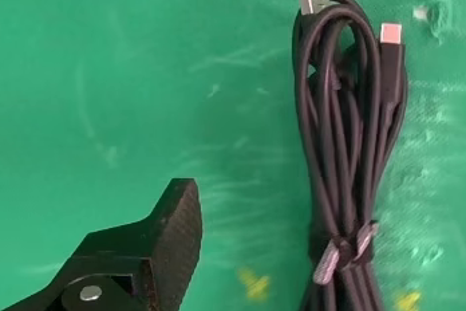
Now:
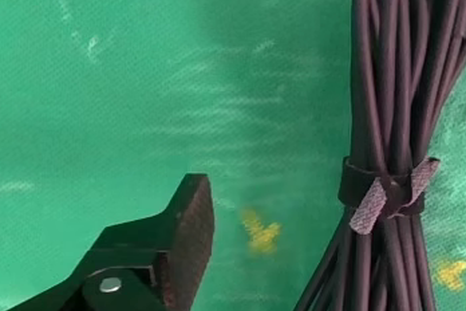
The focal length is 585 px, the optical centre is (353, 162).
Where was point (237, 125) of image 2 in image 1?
[227, 203]
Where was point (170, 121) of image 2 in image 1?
hidden
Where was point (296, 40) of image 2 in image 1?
[266, 135]
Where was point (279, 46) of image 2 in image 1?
[253, 140]
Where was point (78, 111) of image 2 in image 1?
[103, 203]
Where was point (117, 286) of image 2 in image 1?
on the gripper
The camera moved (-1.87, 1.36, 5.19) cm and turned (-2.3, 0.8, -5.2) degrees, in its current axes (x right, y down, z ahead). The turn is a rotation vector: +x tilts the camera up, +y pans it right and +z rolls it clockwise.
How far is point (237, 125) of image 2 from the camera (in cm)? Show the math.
In image 1: (227, 203)
Lens distortion: small
Without the rotation = (227, 203) rotated by (2.3, -0.8, 5.2) degrees = (217, 168)
Disparity in y = 168 − 125 = 43 px
Pixels from centre = 168 − 162 = 6 px
Depth = (focal length × move down − pixels from centre × move ahead) / disparity = (585 × 1.36 − 6 × 5.19) / 43 = (795.6 − 31.14) / 43 = 764.46 / 43 = 17.8 cm
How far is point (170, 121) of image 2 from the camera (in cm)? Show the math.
In image 1: hidden, so can't triangulate
Estimated depth ≈ 18.2 cm
